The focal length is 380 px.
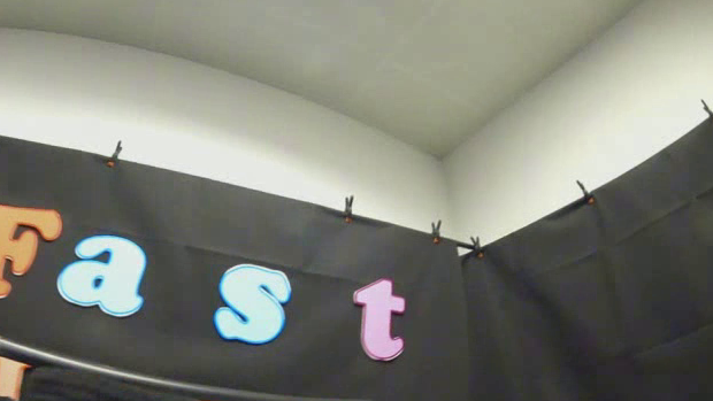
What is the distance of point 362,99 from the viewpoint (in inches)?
86.36

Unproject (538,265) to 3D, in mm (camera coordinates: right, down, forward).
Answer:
(664, 233, 1186)

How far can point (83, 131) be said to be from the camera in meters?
1.219

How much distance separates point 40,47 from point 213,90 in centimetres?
102.7

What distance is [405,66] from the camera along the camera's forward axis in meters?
1.981

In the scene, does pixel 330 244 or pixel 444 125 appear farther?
pixel 444 125

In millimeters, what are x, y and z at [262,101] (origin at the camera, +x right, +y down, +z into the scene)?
(-489, -632, 1929)

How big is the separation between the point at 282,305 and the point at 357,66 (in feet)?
5.233

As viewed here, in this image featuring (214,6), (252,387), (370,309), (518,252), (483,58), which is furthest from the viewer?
(483,58)

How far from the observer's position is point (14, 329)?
0.555 metres

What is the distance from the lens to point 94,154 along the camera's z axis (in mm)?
946

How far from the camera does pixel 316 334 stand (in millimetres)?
940

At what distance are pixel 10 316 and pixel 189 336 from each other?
19.56 inches

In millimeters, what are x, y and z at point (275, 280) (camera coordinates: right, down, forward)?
(-223, 255, 986)

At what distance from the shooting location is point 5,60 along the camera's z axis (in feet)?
3.415

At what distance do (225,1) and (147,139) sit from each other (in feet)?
3.054

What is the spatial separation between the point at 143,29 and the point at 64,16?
1.663 feet

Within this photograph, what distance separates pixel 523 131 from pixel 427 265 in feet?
4.099

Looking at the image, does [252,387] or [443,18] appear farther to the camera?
[443,18]

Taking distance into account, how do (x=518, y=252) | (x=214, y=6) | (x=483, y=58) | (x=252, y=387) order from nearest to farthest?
1. (x=252, y=387)
2. (x=518, y=252)
3. (x=214, y=6)
4. (x=483, y=58)

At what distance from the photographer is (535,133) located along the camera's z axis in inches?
74.35

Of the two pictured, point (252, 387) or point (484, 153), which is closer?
point (252, 387)

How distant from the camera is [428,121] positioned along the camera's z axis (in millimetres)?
2337
